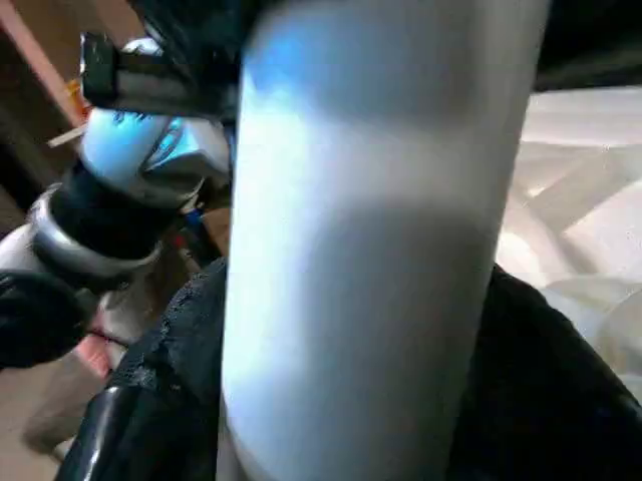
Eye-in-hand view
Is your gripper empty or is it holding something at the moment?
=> My gripper is holding something.
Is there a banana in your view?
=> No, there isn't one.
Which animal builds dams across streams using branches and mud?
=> Beavers build dams across streams using branches and mud.
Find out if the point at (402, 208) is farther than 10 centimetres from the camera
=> No.
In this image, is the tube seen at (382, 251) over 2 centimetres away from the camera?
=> Yes.
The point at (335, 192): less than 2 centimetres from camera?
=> No.
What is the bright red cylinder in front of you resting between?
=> The cylinder is white, not red; it's between black gripper parts.
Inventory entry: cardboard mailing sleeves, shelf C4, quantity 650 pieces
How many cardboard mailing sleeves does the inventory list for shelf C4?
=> The inventory lists 650 cardboard mailing sleeves on shelf C4.
